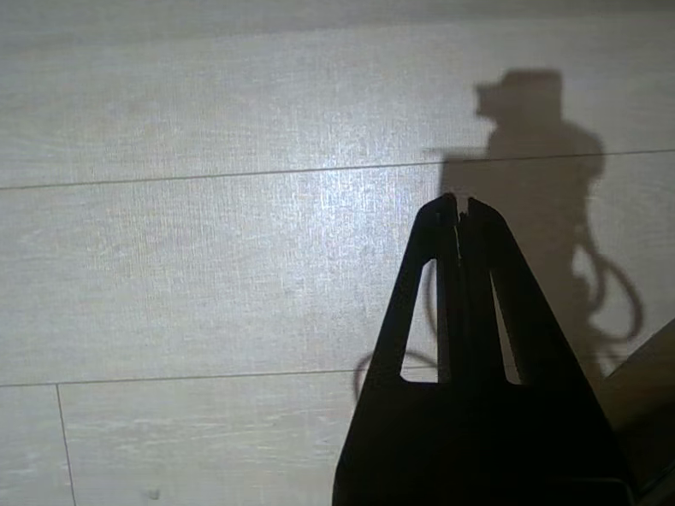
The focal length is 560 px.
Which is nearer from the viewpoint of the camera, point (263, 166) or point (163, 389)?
point (263, 166)

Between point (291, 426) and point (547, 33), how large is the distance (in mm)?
446

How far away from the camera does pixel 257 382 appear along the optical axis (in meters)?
0.56

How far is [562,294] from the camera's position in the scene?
50.7 cm

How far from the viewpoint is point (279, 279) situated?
54.4cm

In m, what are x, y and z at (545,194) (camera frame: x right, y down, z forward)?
(0.193, -0.054, 0.495)

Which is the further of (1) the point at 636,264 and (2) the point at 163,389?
(2) the point at 163,389

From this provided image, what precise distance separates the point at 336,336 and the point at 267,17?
0.30m

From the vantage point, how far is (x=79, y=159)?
554mm

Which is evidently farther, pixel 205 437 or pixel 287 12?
pixel 205 437

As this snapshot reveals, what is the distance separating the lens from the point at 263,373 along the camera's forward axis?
0.56m

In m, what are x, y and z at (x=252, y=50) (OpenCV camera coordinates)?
(-0.075, -0.183, 0.513)

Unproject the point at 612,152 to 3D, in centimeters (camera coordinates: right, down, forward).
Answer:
(25.2, -9.2, 48.0)

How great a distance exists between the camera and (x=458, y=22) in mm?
482

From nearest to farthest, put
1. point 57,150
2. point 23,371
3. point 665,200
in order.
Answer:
point 665,200 < point 57,150 < point 23,371

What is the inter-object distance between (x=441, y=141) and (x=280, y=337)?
0.795 feet

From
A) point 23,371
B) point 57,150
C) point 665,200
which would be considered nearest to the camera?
point 665,200

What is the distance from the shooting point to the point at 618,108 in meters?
0.47

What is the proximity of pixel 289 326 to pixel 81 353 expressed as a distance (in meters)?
0.21

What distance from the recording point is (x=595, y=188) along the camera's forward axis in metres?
0.49

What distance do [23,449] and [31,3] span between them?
436 mm

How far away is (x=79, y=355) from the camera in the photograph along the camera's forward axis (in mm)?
588

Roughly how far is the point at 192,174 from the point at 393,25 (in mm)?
231
